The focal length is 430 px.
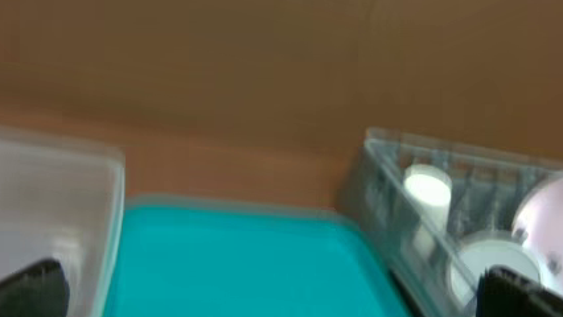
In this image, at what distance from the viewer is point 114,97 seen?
0.618 meters

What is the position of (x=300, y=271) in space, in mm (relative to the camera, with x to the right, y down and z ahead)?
(20, 121, 470)

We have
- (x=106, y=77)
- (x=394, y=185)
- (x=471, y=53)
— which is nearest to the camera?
(x=394, y=185)

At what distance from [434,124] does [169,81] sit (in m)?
0.466

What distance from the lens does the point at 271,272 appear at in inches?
17.92

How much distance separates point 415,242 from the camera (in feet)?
1.580

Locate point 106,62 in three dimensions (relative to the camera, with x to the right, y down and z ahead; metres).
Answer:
(-0.244, -0.134, 0.588)

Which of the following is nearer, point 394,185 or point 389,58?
point 394,185

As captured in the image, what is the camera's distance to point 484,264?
452 millimetres

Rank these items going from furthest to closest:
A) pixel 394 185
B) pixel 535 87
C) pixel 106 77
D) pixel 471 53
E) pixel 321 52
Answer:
1. pixel 535 87
2. pixel 471 53
3. pixel 321 52
4. pixel 106 77
5. pixel 394 185

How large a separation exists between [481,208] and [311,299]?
0.368 meters

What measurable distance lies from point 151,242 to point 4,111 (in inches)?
11.65

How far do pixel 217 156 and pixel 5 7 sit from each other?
33.1 centimetres

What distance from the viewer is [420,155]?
62.8 cm

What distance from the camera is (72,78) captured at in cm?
59.1

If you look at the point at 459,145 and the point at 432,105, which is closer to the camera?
the point at 432,105

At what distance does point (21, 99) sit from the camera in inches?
23.06

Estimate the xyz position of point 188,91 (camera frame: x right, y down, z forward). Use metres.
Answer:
(-0.140, -0.100, 0.638)

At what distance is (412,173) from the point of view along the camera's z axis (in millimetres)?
517

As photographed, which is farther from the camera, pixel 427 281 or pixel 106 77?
pixel 106 77

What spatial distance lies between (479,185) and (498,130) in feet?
0.640

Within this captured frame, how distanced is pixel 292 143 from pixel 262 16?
22.1 centimetres

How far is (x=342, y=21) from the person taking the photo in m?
0.627
